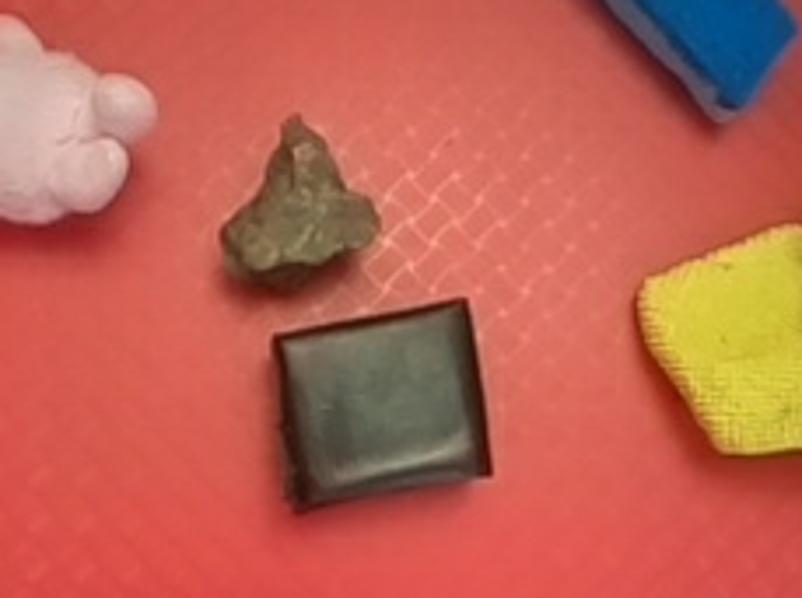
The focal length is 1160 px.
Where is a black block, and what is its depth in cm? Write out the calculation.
Location: (386, 403)
Opposite edges: (281, 422), (482, 387)
Apparent span = √((482 - 281)² + (422 - 387)²) = 204 px
Real span ≈ 4.6 cm
Depth = focal length × real span / apparent span = 1160 × 4.6 / 204 = 26.2 cm
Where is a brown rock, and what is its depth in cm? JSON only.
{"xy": [299, 204], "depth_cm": 27.4}
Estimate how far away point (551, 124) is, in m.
0.291
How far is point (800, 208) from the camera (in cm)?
28.9
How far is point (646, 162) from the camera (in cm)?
29.0
